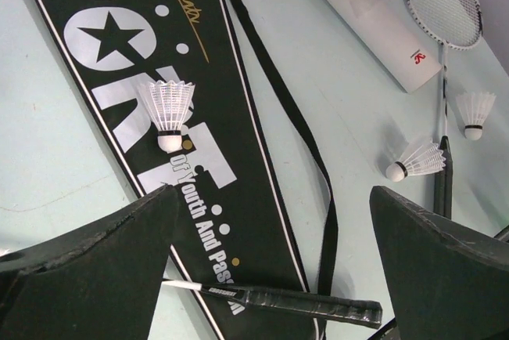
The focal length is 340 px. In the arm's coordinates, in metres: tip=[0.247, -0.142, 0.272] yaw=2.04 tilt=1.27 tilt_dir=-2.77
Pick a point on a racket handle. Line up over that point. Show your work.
Racket handle: at (360, 312)
Where the gripper would land: (202, 248)
Offset right in the image ≈ 0.179 m
Offset up in the image ≈ -0.068 m
Image right, in the arm's axes = (cos(yaw), sin(yaw)) = (cos(2.04), sin(2.04)) = (-0.452, 0.892)
Image up, in the arm's axes = (-sin(yaw), cos(yaw)) = (-0.892, -0.452)
Move = offset right × image right + offset up × image up = 0.179 × (-0.452, 0.892) + (-0.068) × (-0.892, -0.452) = (-0.020, 0.190) m
Goal = tip + move = (0.247, -0.142) + (-0.020, 0.190) = (0.227, 0.048) m
Distance to move = √((-0.020)² + 0.190²) = 0.191 m
Lined up to begin with (within 0.02 m)? 0.191 ≥ 0.02, so no
